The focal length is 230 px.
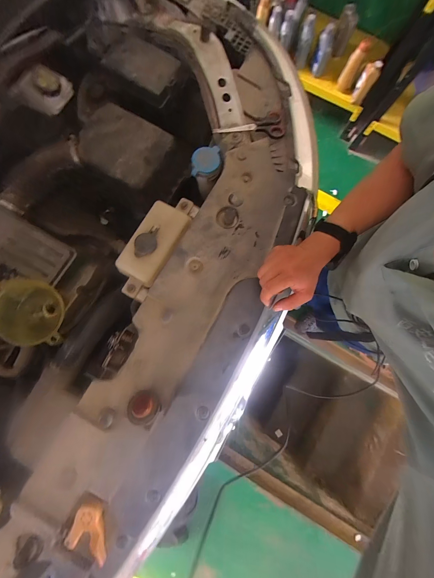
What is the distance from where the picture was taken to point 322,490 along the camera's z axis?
151.0 centimetres

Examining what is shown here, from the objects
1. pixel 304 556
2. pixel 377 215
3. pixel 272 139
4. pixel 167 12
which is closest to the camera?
pixel 377 215

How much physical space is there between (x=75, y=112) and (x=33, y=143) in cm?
20.2

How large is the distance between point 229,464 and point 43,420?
122.5cm

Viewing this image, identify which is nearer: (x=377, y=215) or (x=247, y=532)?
(x=377, y=215)

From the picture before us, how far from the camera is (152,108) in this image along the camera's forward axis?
59.8cm

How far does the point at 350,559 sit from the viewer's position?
3.931 ft

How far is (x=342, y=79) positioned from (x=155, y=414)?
1.799 m

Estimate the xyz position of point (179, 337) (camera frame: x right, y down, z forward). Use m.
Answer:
(-0.066, 0.087, 0.417)

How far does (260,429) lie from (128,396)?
1854mm

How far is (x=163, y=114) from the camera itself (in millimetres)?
617

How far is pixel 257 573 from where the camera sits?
1.238 meters

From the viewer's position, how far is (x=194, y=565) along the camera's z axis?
4.039ft

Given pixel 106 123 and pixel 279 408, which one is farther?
pixel 279 408

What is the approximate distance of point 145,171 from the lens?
539mm

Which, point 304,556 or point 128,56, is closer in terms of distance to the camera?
point 128,56

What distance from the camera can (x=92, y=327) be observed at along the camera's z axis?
1.711ft

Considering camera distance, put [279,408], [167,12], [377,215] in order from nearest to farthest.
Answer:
[377,215] → [167,12] → [279,408]

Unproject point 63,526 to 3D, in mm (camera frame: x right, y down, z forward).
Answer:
(-249, 385, 390)

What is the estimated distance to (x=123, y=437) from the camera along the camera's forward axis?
0.402 meters

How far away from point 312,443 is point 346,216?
2.080 metres

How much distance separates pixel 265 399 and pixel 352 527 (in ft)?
2.898

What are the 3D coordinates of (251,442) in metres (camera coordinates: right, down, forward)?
(0.232, 1.026, 1.552)
